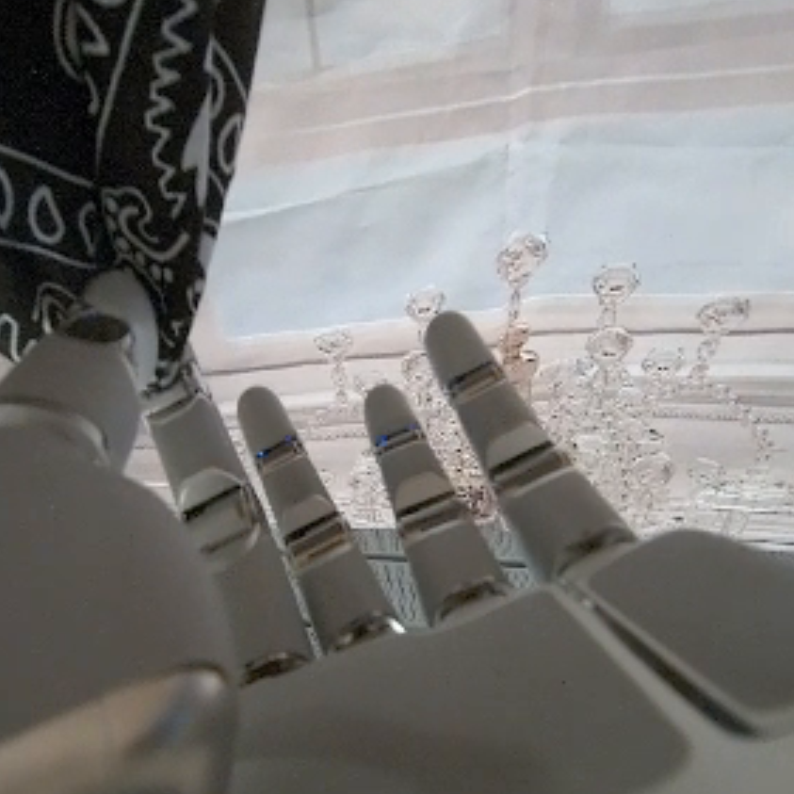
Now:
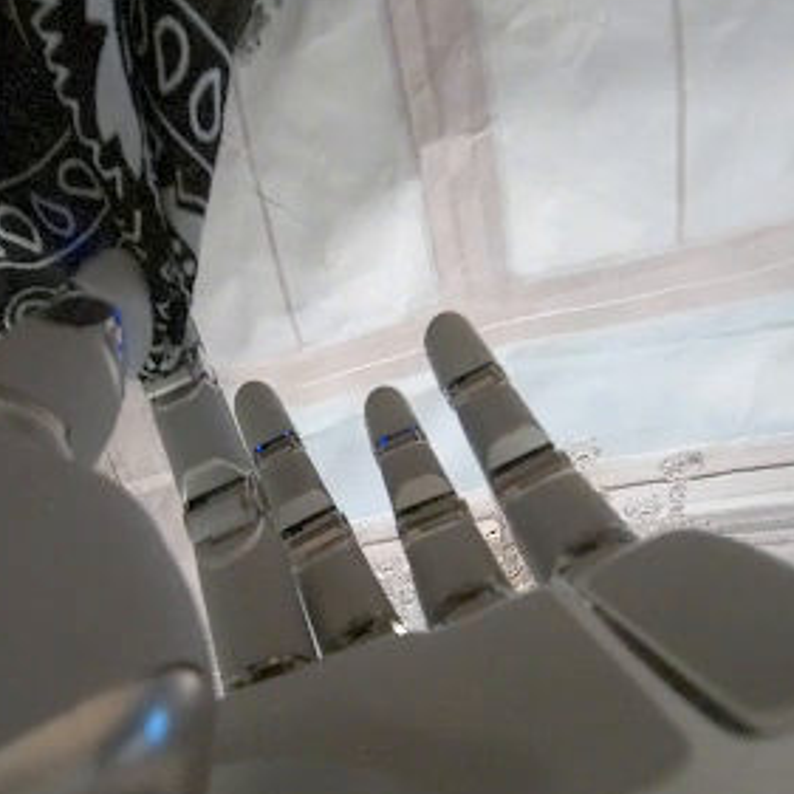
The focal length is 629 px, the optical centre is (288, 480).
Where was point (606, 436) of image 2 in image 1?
[649, 264]
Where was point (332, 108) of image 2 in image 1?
out of view
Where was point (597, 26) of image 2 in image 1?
out of view
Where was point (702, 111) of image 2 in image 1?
out of view
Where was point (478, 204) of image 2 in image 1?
out of view
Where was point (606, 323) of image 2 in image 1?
[696, 105]
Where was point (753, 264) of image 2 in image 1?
out of view
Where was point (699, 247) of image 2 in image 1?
out of view
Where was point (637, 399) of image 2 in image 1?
[700, 220]
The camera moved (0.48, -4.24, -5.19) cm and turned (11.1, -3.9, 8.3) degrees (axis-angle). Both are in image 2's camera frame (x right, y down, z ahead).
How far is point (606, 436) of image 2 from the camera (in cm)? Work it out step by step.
Match in image 1: (649, 264)
Lens distortion: small, but non-square pixels can throw off triangulation
Depth ≈ 37.8 cm
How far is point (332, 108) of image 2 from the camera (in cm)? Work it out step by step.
Match in image 1: out of view, so can't triangulate
Depth ≈ 30.7 cm
